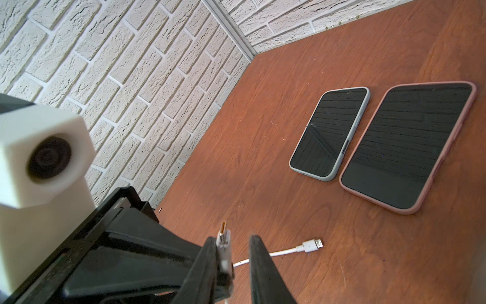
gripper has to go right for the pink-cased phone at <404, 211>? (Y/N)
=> Y
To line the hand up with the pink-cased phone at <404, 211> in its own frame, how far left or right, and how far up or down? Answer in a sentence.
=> The alignment correction needed for the pink-cased phone at <404, 211> in gripper coordinates is 16.9 centimetres right and 4.0 centimetres down.
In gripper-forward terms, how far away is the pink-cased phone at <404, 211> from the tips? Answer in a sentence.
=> In the gripper's forward direction, the gap from the tips to the pink-cased phone at <404, 211> measures 6.5 centimetres.
